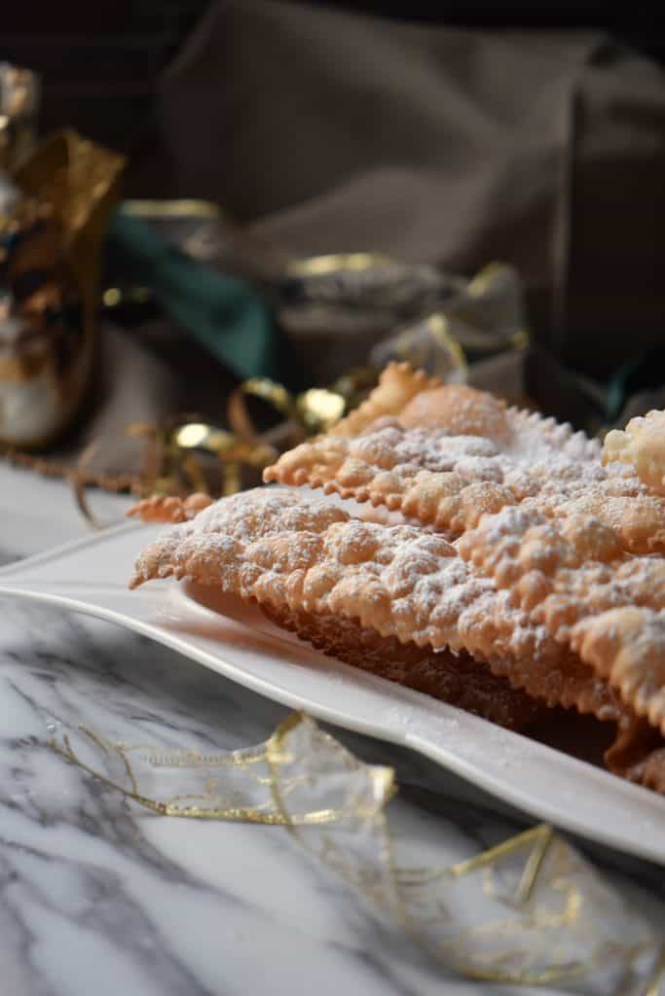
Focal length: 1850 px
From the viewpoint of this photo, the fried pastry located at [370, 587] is 16.5 inches away.
